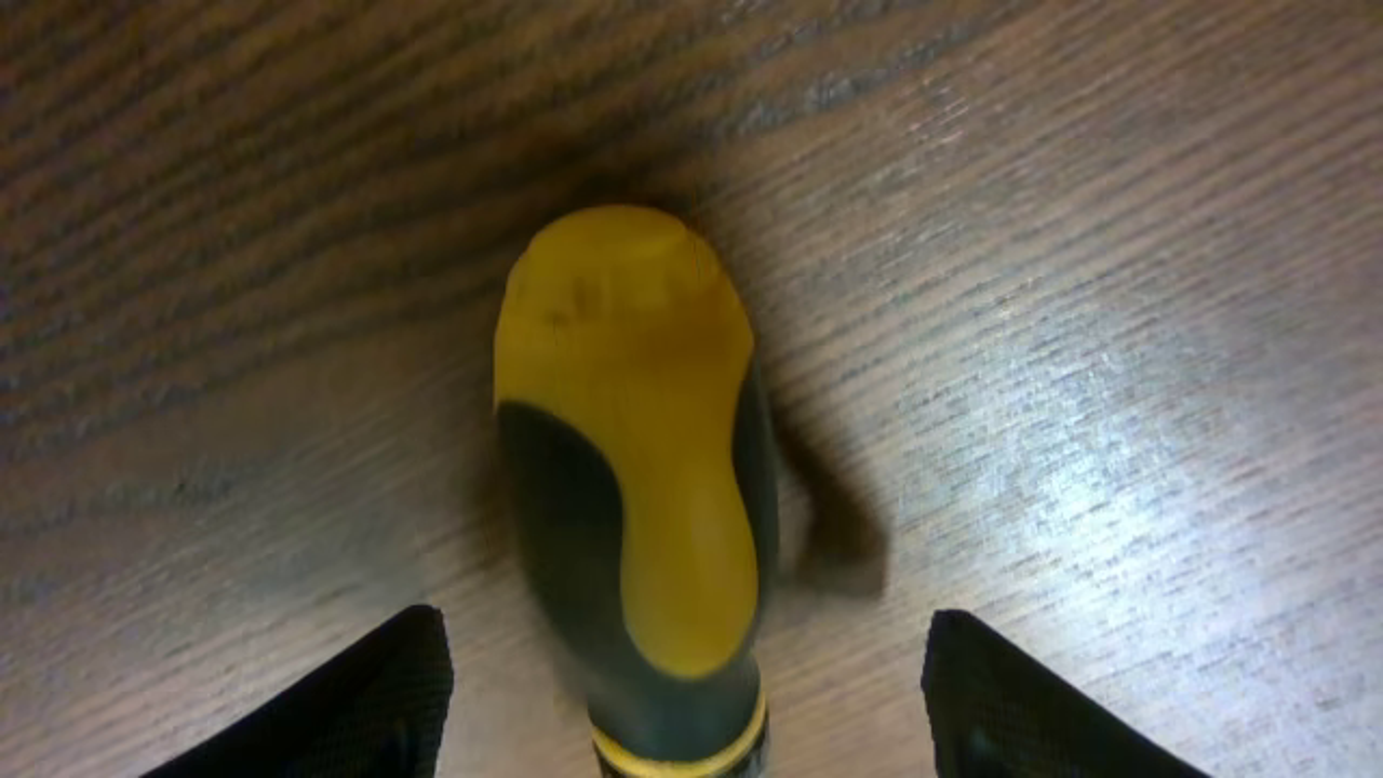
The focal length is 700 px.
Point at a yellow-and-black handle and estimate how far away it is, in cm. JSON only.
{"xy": [632, 411], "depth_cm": 6.4}
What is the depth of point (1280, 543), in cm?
10.4
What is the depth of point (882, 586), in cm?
10.5
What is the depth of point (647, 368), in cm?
6.4
